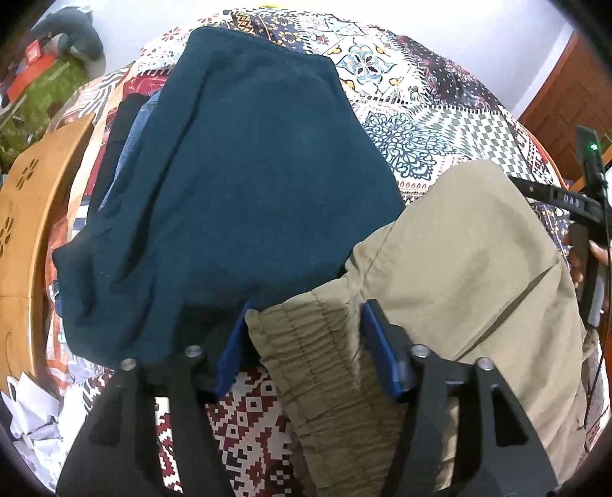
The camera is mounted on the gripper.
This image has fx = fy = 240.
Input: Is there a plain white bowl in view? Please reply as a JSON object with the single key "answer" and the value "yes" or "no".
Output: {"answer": "no"}
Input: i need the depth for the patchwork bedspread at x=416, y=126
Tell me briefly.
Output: The depth of the patchwork bedspread at x=416, y=126 is 21.4 cm.
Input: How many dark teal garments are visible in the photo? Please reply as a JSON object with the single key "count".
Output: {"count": 1}
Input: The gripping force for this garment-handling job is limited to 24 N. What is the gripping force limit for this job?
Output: 24 N
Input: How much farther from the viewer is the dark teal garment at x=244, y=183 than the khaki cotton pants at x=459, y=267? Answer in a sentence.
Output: The depth gap between the khaki cotton pants at x=459, y=267 and the farther dark teal garment at x=244, y=183 is 3.9 cm.
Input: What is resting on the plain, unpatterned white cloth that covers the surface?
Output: The cloth covering the surface is not plain white but multicoloured and patterned, and garments are resting on it.
